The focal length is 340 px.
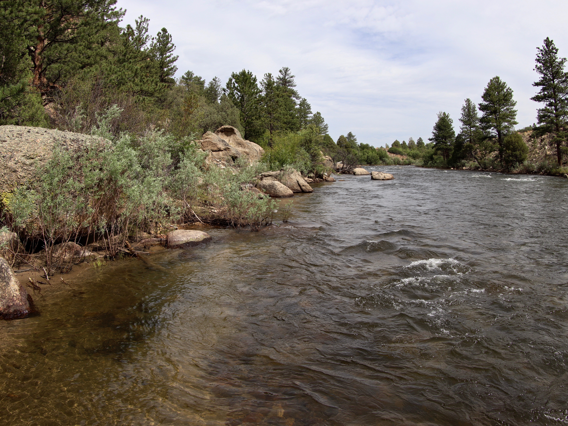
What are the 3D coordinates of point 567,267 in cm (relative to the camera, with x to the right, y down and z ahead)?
(604, 115, 738)

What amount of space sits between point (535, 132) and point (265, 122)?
2931 cm

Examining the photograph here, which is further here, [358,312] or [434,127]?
[434,127]

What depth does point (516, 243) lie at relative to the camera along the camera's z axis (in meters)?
9.18

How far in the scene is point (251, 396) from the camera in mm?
3521

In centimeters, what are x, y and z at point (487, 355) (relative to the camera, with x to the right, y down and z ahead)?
(255, 179, 430)

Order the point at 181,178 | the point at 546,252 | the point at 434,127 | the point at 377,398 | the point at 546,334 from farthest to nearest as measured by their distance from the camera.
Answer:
the point at 434,127 → the point at 181,178 → the point at 546,252 → the point at 546,334 → the point at 377,398

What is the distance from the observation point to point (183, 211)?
447 inches

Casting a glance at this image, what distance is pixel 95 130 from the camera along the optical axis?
29.3 feet

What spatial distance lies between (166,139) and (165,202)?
2.55m

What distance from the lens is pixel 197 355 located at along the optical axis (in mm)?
4255

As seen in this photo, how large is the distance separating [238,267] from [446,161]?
5547 cm

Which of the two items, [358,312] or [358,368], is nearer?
[358,368]

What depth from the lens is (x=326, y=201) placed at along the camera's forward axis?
18.1m

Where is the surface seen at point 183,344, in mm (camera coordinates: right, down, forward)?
(-1355, 1765, 4473)

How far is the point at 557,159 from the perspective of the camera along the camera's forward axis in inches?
1325

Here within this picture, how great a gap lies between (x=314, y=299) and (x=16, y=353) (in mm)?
4281

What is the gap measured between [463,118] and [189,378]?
57.8m

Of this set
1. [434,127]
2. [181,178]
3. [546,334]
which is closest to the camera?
[546,334]

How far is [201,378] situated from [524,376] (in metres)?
3.67

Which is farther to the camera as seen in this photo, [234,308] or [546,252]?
[546,252]

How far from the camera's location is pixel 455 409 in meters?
3.42

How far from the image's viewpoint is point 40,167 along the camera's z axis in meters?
6.49
